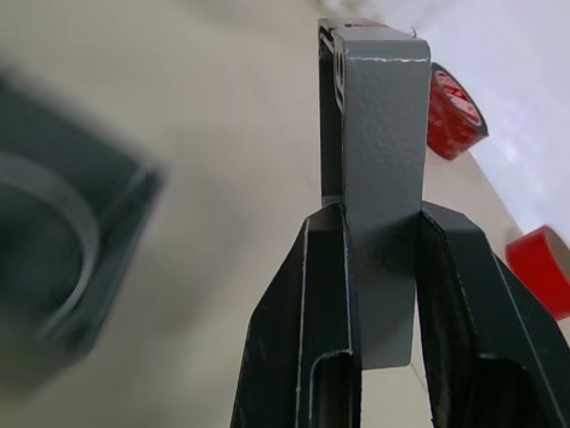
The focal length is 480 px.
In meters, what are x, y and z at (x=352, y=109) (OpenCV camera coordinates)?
(0.012, -0.019, 0.084)

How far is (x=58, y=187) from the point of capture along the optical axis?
166 mm

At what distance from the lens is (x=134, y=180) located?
6.66 inches

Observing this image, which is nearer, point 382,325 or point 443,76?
point 382,325

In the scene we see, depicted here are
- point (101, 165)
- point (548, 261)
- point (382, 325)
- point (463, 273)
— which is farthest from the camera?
point (548, 261)

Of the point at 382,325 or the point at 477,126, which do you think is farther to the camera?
the point at 477,126

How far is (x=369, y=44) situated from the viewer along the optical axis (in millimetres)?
83

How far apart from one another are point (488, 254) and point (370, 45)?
0.134 feet

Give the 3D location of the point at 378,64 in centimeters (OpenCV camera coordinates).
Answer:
(1.6, -2.6, 8.1)

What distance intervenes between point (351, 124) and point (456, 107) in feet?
1.608

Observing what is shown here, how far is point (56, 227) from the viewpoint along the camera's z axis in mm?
170

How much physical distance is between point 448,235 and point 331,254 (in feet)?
0.063

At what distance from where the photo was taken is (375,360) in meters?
0.101

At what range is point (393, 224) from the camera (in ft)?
0.296

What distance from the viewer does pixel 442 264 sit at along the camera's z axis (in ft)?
0.246

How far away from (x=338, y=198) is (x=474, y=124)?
49.8 centimetres

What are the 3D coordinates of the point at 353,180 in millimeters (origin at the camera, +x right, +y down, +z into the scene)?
(13, -6, 88)

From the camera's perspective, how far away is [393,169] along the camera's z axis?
0.087 metres

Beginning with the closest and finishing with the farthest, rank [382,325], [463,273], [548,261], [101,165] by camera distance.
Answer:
[463,273]
[382,325]
[101,165]
[548,261]

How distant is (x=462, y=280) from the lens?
0.223ft

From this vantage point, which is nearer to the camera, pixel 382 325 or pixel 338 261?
pixel 338 261

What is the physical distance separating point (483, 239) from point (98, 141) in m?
0.133
